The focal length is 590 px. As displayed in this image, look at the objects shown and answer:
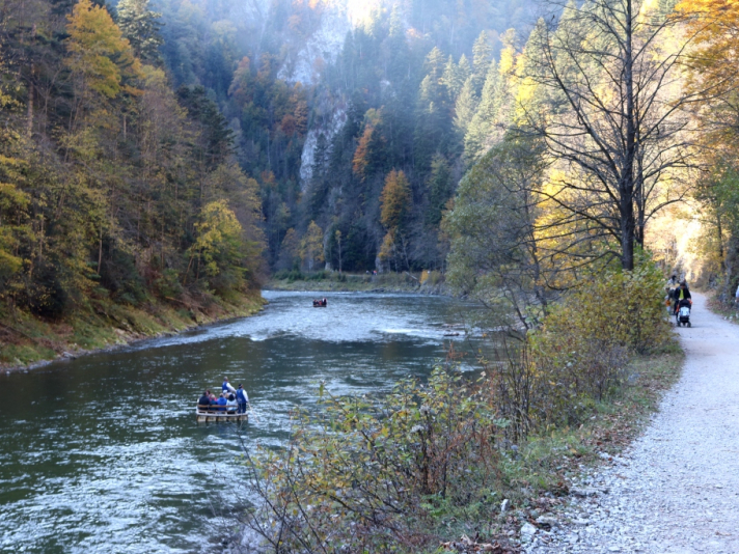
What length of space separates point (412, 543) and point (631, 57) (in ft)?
42.5

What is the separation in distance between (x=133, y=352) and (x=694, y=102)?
25099 mm

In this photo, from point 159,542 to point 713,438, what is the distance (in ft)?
27.2

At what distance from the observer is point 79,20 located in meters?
40.6

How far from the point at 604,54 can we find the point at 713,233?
22.9m

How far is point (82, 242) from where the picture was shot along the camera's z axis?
29.8 metres

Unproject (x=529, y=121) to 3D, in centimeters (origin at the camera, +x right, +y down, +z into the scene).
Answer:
(379, -367, 1405)

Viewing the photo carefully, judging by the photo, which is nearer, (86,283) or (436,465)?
(436,465)

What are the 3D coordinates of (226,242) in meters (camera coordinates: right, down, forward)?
(-12.11, -2.95, 49.82)

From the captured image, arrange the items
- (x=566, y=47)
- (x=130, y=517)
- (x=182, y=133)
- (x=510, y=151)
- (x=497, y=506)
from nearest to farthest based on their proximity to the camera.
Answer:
(x=497, y=506) < (x=130, y=517) < (x=566, y=47) < (x=510, y=151) < (x=182, y=133)

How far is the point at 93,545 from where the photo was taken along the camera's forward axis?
9.42 meters

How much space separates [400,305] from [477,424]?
5438 centimetres

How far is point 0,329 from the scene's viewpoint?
79.5ft

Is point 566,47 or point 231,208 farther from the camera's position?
point 231,208

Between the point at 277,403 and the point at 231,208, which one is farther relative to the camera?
the point at 231,208

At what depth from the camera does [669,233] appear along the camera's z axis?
43538 millimetres

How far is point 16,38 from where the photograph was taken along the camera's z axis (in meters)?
29.1

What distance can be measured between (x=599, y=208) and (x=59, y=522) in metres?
16.5

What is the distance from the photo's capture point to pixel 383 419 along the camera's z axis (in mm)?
6997

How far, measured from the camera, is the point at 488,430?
7.03 meters

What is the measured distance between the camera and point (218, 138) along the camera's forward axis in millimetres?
59004

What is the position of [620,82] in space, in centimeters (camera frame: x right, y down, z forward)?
(585, -455, 1392)

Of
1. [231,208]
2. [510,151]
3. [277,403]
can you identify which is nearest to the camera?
[277,403]
